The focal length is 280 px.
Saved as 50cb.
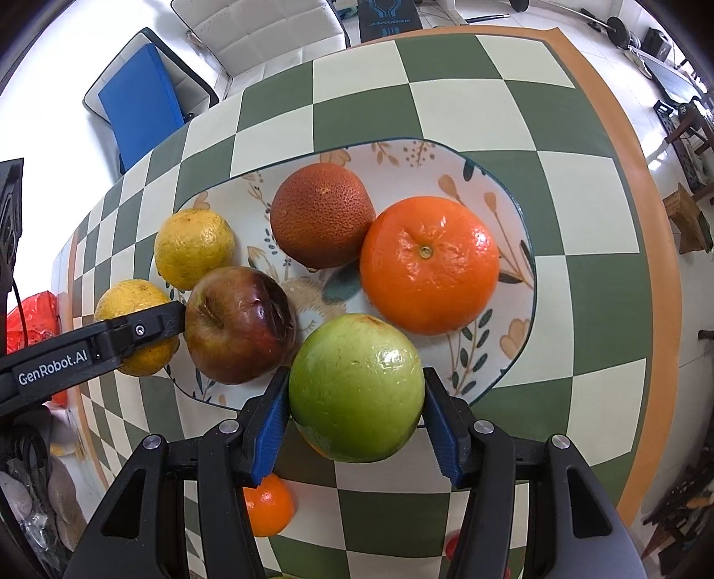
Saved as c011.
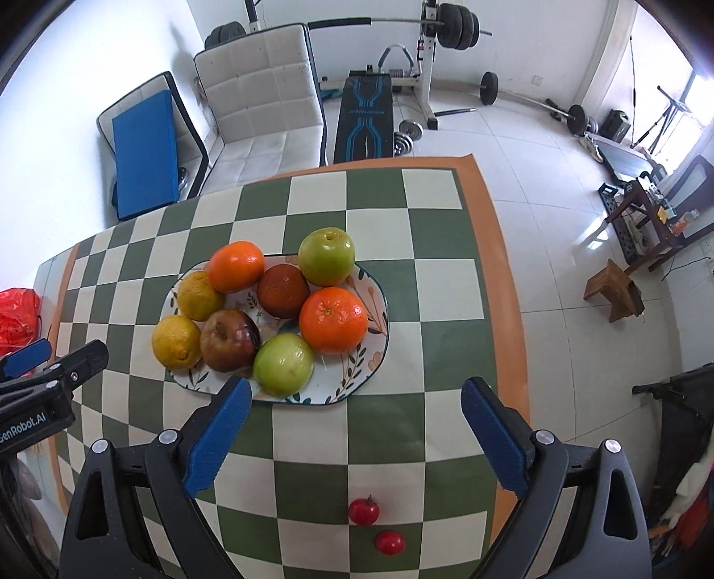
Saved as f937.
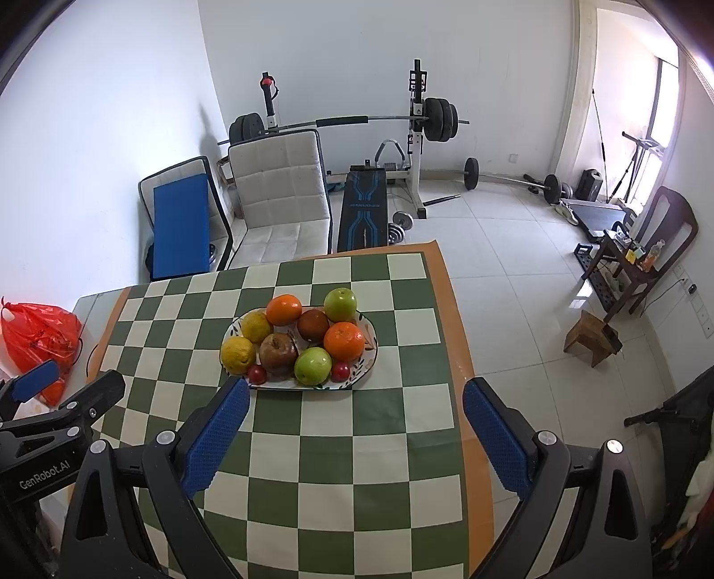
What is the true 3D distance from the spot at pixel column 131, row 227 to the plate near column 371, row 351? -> Approx. 121.7 centimeters
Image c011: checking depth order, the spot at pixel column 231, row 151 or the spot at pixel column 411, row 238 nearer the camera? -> The spot at pixel column 411, row 238
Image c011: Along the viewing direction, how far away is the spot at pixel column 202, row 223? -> Approx. 35.0 centimeters
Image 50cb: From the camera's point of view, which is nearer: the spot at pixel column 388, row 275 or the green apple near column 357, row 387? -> The green apple near column 357, row 387
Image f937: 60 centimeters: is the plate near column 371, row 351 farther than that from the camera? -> No
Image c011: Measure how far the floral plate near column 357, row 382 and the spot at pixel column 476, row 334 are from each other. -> Approx. 13.8 centimeters
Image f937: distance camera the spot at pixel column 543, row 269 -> Approx. 146.6 centimeters
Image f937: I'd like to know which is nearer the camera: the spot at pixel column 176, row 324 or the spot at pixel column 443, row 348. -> The spot at pixel column 443, row 348
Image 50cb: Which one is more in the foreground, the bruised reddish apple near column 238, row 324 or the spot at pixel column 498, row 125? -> The bruised reddish apple near column 238, row 324
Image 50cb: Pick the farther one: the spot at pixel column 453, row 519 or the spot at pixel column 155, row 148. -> The spot at pixel column 155, row 148
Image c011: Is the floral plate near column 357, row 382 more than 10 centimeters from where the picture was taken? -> Yes
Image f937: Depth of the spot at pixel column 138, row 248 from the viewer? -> Approx. 96.7 centimeters
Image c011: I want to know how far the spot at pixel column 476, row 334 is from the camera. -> Approx. 27.5 centimeters
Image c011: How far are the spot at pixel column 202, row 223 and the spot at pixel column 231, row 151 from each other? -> Approx. 68.0 centimeters
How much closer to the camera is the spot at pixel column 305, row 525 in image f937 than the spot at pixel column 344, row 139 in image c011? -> 89.1 centimeters
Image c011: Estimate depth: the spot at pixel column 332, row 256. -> Approx. 23.7 centimeters
